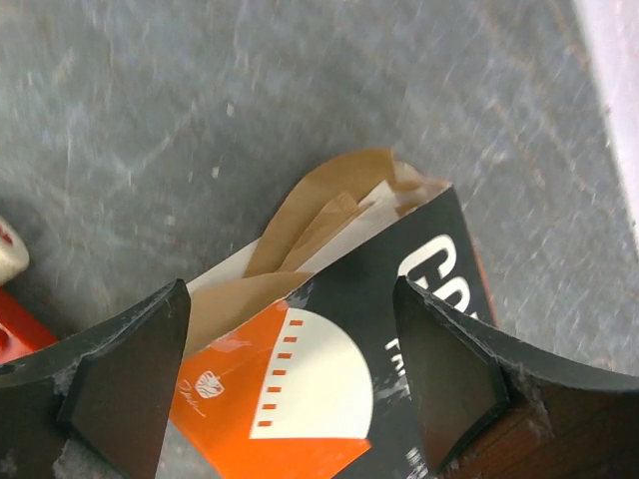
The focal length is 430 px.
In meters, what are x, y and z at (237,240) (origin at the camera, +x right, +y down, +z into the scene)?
(-0.037, 0.001, 0.191)

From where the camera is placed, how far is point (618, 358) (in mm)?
380

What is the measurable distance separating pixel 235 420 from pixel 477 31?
0.702 feet

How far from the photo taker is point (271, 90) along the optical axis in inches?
7.11

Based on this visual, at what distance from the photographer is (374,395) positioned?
0.166 m

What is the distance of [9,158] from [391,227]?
0.444ft

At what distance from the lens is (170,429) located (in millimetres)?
199

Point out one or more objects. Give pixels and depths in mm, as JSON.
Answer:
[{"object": "brown filters", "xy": [323, 215], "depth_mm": 183}, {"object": "filter box", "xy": [323, 379], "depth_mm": 155}]

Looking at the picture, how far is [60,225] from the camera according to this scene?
0.511 ft

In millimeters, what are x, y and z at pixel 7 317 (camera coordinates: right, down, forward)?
(-104, 26, 137)

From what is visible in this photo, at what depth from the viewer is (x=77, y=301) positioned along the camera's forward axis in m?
0.165

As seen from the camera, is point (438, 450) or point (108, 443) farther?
point (438, 450)

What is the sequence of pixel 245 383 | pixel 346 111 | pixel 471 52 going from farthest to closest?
pixel 471 52
pixel 346 111
pixel 245 383

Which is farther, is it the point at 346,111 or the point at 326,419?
the point at 346,111

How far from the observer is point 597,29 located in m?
0.263

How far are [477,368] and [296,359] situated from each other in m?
0.077

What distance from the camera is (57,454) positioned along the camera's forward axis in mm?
65

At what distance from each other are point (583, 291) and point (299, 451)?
0.876 feet
